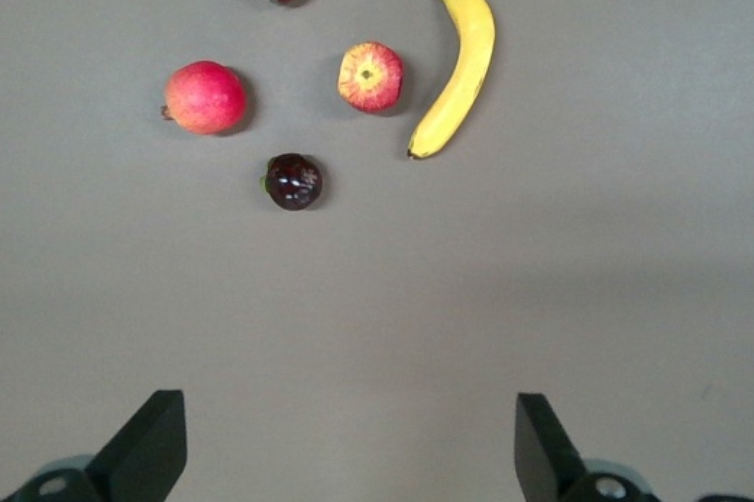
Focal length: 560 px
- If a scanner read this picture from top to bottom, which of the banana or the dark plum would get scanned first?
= the banana
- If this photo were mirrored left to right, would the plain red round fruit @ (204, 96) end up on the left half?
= no
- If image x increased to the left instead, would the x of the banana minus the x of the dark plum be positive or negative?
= negative
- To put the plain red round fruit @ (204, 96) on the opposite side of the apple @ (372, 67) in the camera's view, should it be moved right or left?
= right
